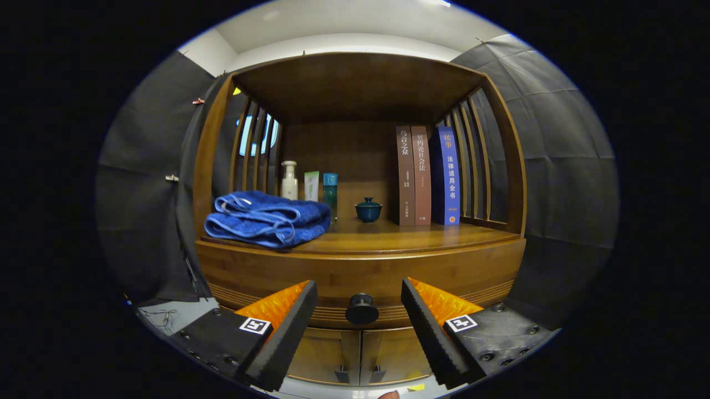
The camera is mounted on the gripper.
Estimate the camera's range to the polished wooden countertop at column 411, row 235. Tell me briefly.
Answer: It's roughly 29.6 centimeters from the lens.
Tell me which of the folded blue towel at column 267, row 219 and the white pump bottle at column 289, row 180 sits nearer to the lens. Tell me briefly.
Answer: The folded blue towel is the nearer one.
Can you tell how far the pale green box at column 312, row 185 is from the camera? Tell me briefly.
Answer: Looks like 46.7 centimeters.
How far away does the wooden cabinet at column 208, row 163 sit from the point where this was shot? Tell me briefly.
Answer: The camera is 22.6 centimeters from the wooden cabinet at column 208, row 163.
